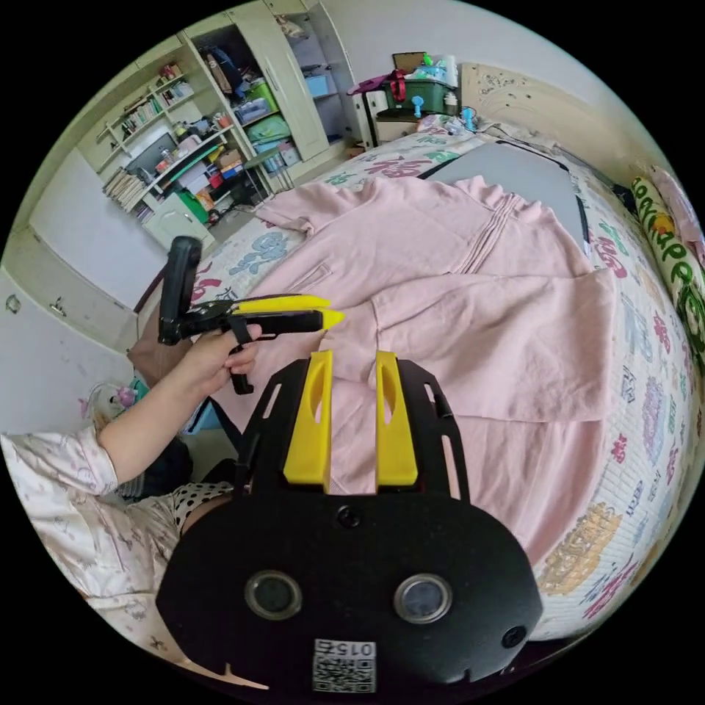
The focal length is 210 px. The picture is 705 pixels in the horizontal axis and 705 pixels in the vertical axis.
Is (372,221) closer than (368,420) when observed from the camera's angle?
No

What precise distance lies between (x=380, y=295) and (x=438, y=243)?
163mm

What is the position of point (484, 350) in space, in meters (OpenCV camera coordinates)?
(0.166, -0.010, 0.228)

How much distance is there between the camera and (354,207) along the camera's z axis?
417 mm

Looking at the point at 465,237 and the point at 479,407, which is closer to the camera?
the point at 479,407

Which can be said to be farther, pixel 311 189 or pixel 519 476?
pixel 311 189

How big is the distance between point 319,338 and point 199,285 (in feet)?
1.519

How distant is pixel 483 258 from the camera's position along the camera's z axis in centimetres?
28.6

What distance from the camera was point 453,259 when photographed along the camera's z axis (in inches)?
11.78

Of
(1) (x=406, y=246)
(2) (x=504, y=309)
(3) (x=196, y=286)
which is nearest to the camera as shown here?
(2) (x=504, y=309)

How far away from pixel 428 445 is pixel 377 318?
238mm

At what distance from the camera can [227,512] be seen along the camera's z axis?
1.66 inches

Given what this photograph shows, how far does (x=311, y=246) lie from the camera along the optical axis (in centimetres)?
38.4

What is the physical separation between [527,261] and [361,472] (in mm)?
433

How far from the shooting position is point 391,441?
0.228ft

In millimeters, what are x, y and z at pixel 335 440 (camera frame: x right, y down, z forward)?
(-20, 103, 246)

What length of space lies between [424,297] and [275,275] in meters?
0.287

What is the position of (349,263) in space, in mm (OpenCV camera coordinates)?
(-6, -170, 346)

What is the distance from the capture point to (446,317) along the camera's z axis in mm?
266

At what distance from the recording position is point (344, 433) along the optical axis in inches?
9.78

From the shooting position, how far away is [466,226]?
1.053 feet

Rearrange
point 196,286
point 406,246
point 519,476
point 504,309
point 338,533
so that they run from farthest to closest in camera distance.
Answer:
1. point 196,286
2. point 406,246
3. point 504,309
4. point 519,476
5. point 338,533

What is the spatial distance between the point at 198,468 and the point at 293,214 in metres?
1.312
